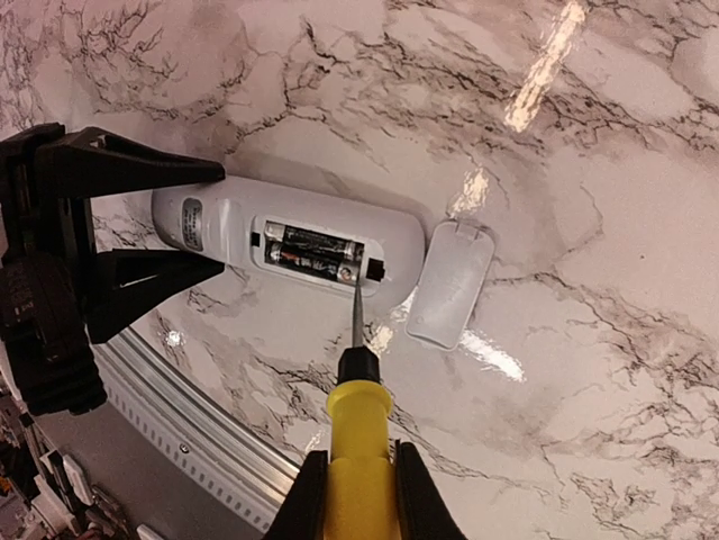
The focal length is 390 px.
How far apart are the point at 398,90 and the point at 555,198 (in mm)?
82

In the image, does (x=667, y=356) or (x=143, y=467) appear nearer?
(x=667, y=356)

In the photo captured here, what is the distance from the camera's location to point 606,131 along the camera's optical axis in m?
0.128

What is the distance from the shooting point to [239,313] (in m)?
0.227

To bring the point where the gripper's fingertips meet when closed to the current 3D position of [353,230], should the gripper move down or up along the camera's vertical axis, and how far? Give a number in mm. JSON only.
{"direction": "up", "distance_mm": 67}

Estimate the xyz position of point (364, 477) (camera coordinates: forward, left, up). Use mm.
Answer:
(77, -3, -46)

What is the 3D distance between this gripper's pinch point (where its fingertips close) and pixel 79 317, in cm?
8.2

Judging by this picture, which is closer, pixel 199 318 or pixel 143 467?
pixel 199 318

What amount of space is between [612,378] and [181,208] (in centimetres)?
22.8

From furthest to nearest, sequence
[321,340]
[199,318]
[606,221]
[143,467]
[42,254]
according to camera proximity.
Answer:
[143,467], [199,318], [321,340], [606,221], [42,254]

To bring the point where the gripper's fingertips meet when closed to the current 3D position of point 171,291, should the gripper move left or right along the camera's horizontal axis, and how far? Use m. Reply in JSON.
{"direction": "left", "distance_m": 0.090}

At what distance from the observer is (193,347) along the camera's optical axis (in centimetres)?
25.4

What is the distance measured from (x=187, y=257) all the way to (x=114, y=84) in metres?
0.150

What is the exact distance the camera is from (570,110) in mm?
132

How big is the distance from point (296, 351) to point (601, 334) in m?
0.163

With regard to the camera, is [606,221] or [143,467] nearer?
[606,221]

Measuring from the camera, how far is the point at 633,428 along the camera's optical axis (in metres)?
0.155

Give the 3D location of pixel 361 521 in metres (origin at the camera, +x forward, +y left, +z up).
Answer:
(0.067, -0.002, -0.051)

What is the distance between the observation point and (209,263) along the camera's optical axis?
0.190 metres

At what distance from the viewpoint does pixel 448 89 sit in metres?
0.148

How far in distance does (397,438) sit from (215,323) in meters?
0.134

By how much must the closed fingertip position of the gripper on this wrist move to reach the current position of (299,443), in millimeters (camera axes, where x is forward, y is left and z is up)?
(149, 37, -68)

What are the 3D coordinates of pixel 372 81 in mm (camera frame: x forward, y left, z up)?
(159, -10, 82)

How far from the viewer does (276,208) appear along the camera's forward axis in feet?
0.544

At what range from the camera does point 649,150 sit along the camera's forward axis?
0.122 meters

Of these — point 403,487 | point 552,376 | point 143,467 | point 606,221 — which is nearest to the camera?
point 403,487

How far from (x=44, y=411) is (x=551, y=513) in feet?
0.863
